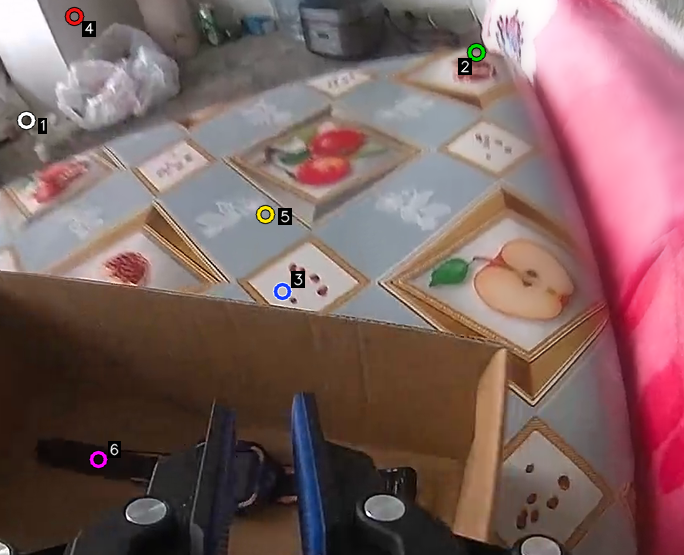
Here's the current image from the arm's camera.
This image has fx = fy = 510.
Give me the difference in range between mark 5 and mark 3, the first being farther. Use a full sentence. In this image, mark 5 is behind mark 3 by roughly 53 millimeters.
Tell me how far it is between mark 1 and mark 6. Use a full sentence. The distance of mark 1 from mark 6 is about 1860 millimeters.
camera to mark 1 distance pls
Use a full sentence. From where the picture was taken, mark 1 is about 1624 millimeters away.
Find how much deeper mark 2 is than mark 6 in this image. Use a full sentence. Depth-wise, mark 2 exceeds mark 6 by 277 millimeters.
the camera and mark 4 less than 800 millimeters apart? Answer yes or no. No.
